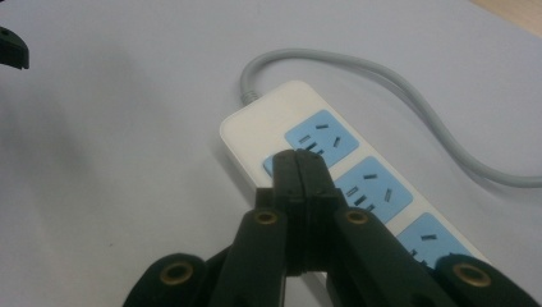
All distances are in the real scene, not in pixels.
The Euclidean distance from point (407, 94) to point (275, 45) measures 120mm.
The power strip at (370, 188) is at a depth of 155mm.
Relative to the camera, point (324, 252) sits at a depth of 81mm.
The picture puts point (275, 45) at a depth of 251mm.
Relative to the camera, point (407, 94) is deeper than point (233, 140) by 43mm.
